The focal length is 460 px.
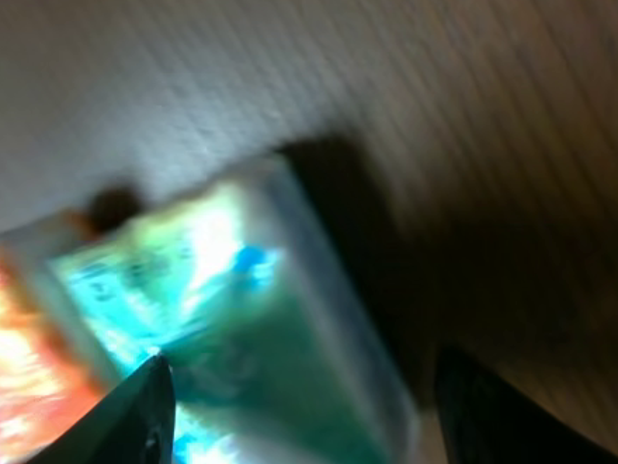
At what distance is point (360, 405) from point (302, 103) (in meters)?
0.061

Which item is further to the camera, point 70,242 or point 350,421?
point 70,242

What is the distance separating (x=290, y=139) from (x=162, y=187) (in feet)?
0.119

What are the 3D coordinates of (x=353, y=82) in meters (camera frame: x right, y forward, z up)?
(0.009, 0.091, 0.030)

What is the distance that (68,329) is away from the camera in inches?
3.99

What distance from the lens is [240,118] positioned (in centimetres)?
10.0

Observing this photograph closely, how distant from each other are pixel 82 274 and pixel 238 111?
0.157 feet

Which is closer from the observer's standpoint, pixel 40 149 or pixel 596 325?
pixel 596 325

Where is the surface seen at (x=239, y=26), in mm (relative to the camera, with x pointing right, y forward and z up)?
(-14, 93, 43)

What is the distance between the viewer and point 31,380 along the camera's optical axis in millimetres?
102

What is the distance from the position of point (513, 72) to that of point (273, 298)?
2.36 inches

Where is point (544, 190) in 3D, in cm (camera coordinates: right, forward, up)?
(4.5, 8.9, 0.8)

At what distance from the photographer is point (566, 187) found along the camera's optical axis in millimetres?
88

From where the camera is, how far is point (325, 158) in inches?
3.88

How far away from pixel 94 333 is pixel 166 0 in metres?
0.075

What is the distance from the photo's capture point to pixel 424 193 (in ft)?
0.314

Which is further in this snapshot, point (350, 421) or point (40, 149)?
point (40, 149)

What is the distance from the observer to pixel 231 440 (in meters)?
0.093

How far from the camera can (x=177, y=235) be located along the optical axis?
0.081m

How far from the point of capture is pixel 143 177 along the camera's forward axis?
0.113m
